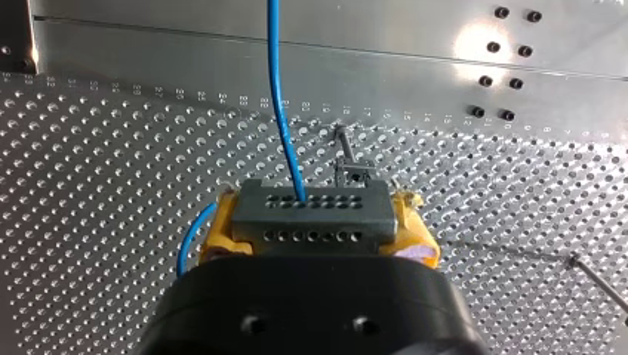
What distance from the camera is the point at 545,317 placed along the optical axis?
1.736 ft

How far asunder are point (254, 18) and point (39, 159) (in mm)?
254

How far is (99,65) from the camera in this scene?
40.9cm

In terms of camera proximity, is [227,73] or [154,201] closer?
[227,73]

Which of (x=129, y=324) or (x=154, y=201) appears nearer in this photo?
(x=154, y=201)

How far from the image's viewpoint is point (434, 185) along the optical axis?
0.463 m

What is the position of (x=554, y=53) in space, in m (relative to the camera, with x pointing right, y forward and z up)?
(0.226, 0.415, 0.120)

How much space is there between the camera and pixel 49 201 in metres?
0.458

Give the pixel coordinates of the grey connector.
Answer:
(311, 203)

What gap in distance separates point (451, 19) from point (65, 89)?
0.361 meters

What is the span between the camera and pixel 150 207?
1.523ft

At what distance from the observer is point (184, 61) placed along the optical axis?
0.409 meters

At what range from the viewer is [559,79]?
424mm

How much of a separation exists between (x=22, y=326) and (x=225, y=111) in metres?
0.357

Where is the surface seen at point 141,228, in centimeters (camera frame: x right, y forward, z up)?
(-18.2, 47.4, -4.9)

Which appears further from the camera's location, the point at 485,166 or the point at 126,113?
the point at 485,166

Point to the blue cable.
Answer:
(277, 89)

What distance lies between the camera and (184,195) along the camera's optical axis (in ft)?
1.516

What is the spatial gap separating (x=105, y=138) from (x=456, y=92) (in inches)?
13.51
